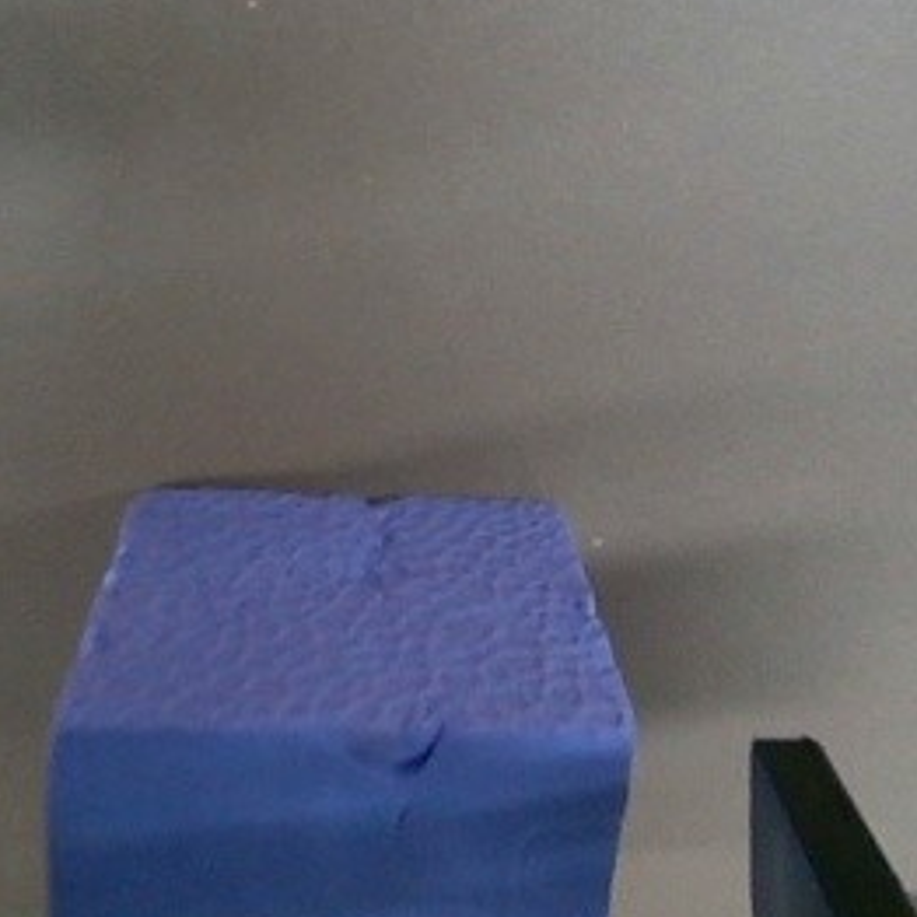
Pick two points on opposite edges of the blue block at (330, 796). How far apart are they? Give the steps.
Physical size ≈ 5.1 cm
Endpoints: (50, 796), (624, 796)
Size in pixels = 624 − 50 = 574 px
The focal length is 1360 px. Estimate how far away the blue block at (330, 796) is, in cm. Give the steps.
Distance = focal length × physical size ÷ size in pixels = 1360 × 5.1 ÷ 574 = 12.1 cm
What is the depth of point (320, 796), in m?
0.120
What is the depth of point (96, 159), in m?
0.159
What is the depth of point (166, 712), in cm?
12.0
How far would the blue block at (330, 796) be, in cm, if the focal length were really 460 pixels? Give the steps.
Distance = focal length × physical size ÷ size in pixels = 460 × 5.1 ÷ 574 = 4.1 cm
